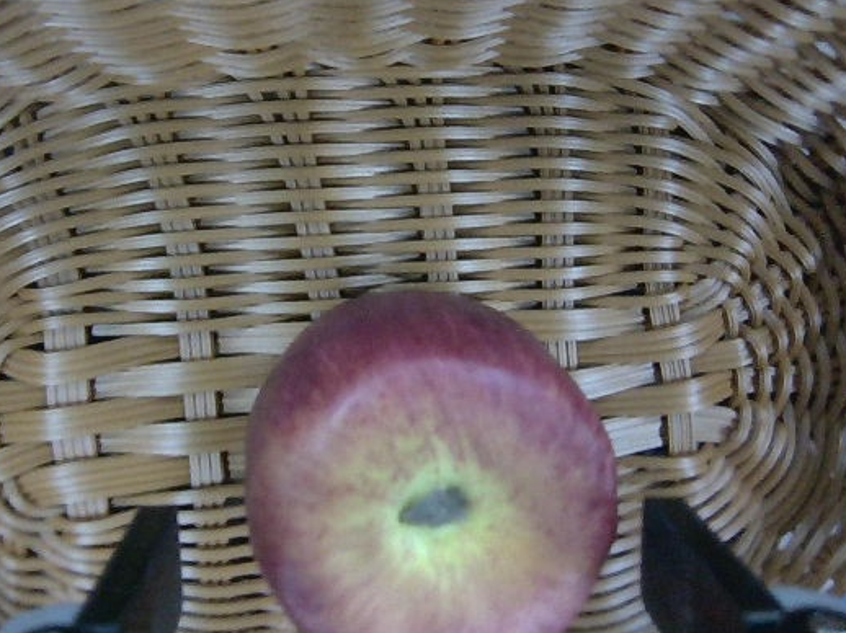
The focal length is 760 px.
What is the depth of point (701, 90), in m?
0.19
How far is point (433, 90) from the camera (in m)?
0.19
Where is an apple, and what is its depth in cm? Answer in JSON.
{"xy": [431, 496], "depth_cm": 12.9}
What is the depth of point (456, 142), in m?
0.19
